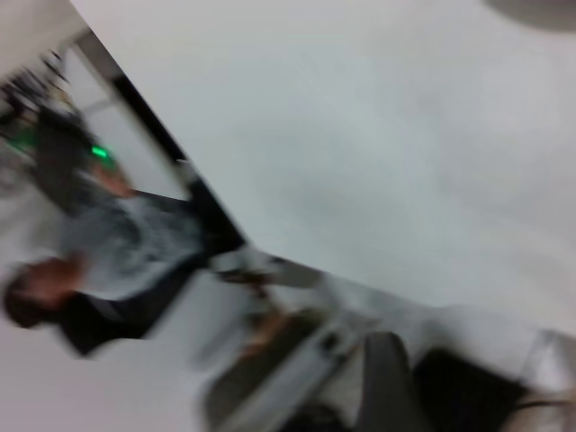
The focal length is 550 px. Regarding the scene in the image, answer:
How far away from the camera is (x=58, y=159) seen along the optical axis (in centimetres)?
199.8

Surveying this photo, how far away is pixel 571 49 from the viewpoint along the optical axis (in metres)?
0.276

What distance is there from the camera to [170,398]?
8.488ft

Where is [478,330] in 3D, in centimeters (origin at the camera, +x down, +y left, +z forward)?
(11.3, -20.1, 56.9)

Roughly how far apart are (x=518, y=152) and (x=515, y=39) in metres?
0.082

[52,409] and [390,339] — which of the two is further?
[52,409]

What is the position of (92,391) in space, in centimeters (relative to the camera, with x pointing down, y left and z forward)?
(80.3, 89.9, 260.1)

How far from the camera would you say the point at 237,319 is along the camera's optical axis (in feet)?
8.950

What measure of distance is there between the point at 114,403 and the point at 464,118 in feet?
8.413

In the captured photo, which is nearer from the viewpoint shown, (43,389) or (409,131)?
(409,131)

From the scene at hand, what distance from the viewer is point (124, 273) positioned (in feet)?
6.662

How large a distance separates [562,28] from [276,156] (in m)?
0.359

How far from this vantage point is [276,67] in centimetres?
47.5

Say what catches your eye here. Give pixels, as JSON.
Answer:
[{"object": "person", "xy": [81, 288]}]

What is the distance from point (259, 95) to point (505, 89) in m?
0.262

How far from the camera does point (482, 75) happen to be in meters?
0.327

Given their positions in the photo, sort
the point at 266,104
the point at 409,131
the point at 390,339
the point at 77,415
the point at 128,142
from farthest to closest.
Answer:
the point at 77,415 > the point at 128,142 > the point at 266,104 > the point at 409,131 > the point at 390,339

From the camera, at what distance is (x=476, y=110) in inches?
13.77
